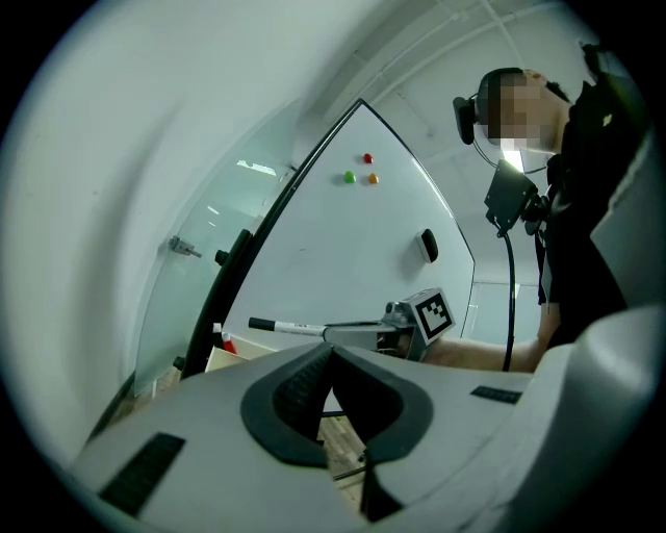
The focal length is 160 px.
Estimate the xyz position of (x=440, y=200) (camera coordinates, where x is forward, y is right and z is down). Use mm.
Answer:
(577, 467, -284)

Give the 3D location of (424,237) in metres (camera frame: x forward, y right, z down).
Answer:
(0.446, 0.283, -0.086)

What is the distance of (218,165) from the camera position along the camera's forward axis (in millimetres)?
668

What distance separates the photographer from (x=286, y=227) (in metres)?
0.268

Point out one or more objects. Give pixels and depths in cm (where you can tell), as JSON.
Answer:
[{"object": "whiteboard", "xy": [343, 251], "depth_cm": 32.8}, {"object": "marker", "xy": [283, 328]}, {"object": "eraser", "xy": [427, 247], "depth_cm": 45.2}]

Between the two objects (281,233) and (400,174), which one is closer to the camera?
(281,233)

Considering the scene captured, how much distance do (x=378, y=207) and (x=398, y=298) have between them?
0.825 ft

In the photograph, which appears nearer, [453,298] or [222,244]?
[453,298]

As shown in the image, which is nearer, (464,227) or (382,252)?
(382,252)

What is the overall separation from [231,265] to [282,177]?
1.815 metres

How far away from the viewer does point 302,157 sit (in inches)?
69.47

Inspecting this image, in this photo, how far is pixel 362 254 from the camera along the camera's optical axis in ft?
1.155

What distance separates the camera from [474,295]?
2.265m

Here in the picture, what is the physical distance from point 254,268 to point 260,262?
0.013 m

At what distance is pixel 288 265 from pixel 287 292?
4.6 cm

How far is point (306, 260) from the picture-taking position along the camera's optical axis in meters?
0.287

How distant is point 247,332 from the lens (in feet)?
0.761

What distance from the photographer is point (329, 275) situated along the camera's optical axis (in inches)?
12.22
